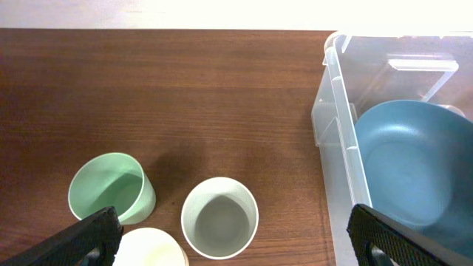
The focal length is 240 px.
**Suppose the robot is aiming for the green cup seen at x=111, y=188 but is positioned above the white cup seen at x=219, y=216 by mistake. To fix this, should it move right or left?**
left

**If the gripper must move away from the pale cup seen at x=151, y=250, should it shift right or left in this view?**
right

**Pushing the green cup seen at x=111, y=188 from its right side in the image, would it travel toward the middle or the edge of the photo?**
the edge

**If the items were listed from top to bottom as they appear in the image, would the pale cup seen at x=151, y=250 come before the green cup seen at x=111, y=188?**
no

